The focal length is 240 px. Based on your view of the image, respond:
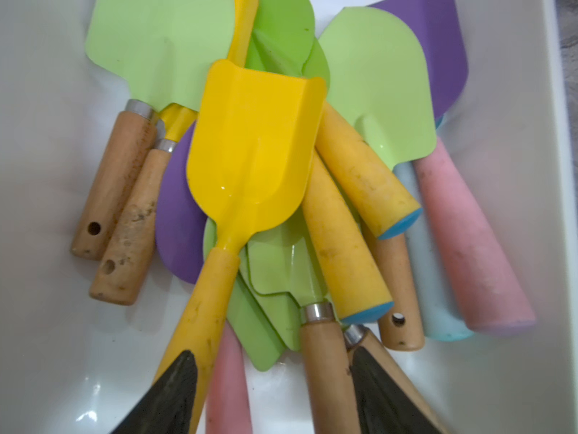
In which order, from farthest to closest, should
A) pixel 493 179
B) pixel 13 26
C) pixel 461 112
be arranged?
pixel 461 112
pixel 493 179
pixel 13 26

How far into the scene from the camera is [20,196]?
0.323 feet

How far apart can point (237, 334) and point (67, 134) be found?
0.453ft

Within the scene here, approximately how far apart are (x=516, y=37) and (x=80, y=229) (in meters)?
0.239

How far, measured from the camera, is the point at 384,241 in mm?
144

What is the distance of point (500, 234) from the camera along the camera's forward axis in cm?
12.6

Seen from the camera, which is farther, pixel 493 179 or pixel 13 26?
pixel 493 179

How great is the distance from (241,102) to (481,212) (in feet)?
0.422

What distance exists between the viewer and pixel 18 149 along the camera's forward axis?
9.8cm

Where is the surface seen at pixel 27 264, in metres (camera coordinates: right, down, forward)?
(-0.117, 0.020, 0.100)

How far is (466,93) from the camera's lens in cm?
15.3

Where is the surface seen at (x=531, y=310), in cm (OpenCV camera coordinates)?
(10.5, 3.8, 11.2)

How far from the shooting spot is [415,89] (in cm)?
14.3

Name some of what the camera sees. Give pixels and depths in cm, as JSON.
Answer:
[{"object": "yellow shovel", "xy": [255, 150], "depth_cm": 12.3}, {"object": "green blades", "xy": [281, 263], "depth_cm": 13.8}, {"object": "pink handle", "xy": [229, 375], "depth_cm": 11.9}, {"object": "wood handle", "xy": [327, 375], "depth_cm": 11.6}, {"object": "storage box", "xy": [0, 232], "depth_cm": 9.0}]

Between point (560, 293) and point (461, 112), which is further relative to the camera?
point (461, 112)

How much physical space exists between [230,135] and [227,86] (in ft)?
0.080

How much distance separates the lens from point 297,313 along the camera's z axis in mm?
138

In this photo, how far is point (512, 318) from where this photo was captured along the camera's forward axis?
0.110m
